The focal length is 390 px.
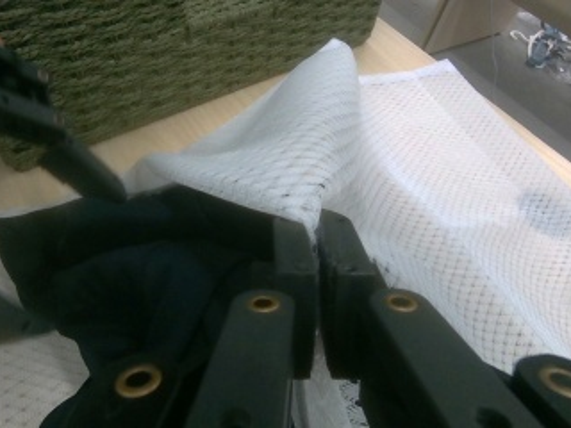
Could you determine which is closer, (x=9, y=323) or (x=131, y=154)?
(x=9, y=323)

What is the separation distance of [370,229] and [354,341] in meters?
0.20

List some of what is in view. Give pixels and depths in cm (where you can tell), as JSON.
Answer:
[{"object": "black garment", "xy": [136, 268]}, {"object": "bag", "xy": [466, 195], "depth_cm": 31.2}]

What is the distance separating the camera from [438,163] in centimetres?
32.8

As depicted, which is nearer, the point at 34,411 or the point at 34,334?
the point at 34,334

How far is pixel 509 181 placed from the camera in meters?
0.33

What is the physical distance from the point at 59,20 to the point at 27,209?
0.12m

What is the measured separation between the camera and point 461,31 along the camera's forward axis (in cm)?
106.1

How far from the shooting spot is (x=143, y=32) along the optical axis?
256 mm

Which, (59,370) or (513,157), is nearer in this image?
(59,370)

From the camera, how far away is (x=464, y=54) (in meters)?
1.11

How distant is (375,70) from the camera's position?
389mm

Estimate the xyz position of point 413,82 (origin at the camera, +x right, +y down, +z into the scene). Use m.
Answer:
(0.125, -0.129, 0.384)

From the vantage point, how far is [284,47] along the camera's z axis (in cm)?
34.3

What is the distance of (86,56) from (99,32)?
0.02 metres

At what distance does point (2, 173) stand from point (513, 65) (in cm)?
126.2

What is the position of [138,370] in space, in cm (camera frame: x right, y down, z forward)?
(-2.2, 2.3, 5.7)

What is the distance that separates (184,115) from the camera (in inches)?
12.78
